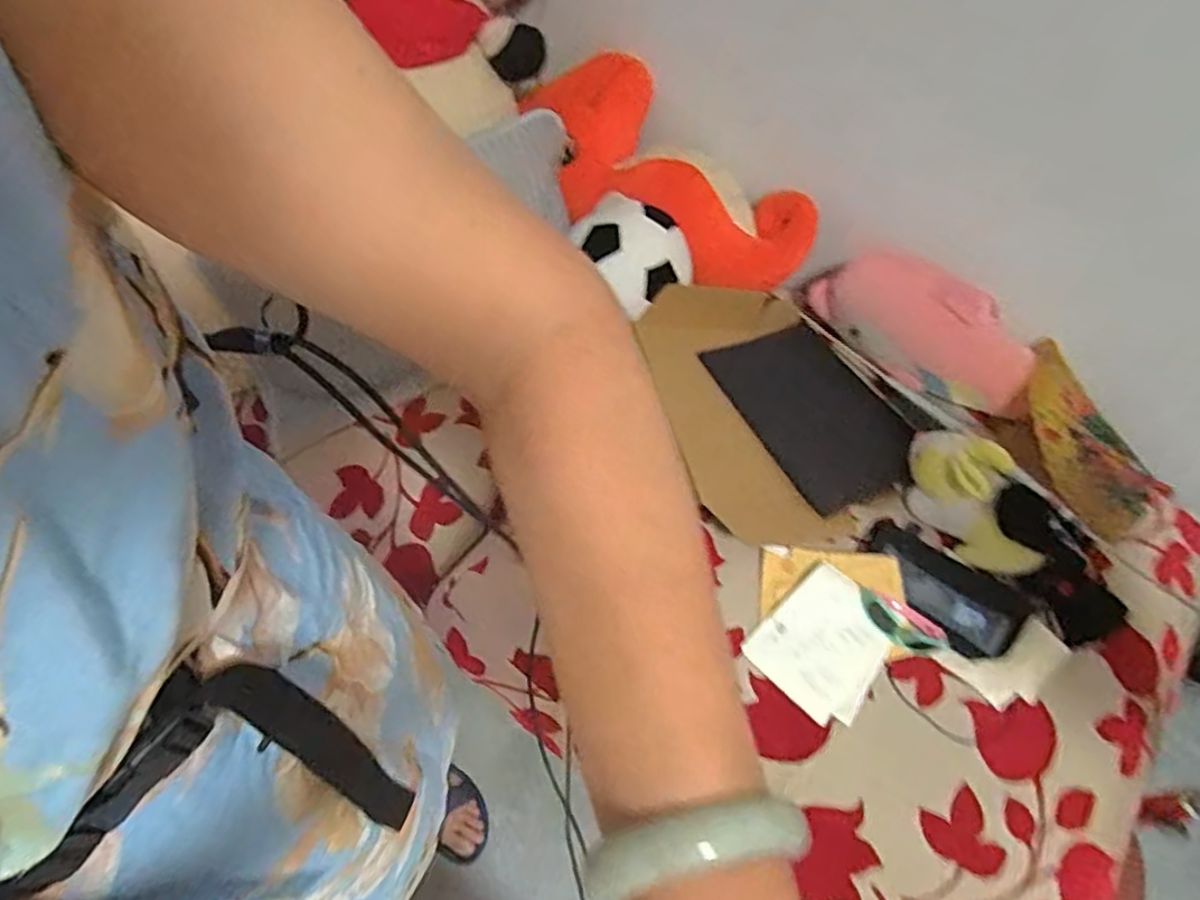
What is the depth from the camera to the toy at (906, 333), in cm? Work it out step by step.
Opposite edges: (805, 284), (1019, 406)
Actual span across the line of sight ≈ 40.2 cm
Apparent span = √((1019 − 805)² + (406 − 284)²) = 246 px
Focal length ≈ 680 px
Distance = focal length × actual span / apparent span = 680 × 40.2 / 246 = 111.1 cm
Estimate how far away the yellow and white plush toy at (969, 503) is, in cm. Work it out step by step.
Opposite edges: (974, 435), (974, 568)
Actual span across the line of sight ≈ 19.1 cm
Apparent span = 568 − 435 = 133 px
Distance = focal length × actual span / apparent span = 680 × 19.1 / 133 = 97.7 cm
